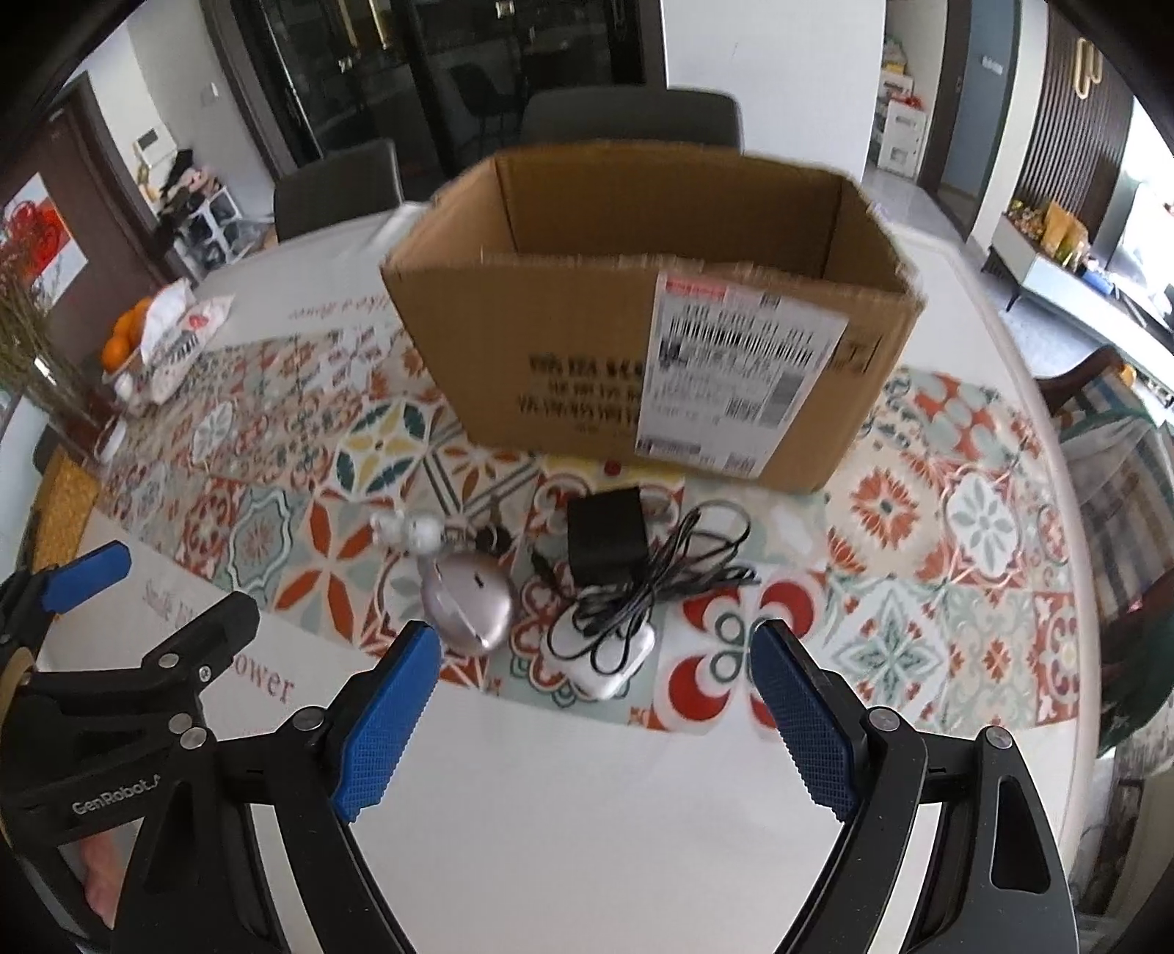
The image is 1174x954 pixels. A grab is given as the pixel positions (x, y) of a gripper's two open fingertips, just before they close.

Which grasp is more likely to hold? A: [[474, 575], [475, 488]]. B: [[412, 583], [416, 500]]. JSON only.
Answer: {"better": "B", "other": "misses"}

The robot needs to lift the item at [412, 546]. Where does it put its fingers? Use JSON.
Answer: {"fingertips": [[403, 572], [423, 508]]}

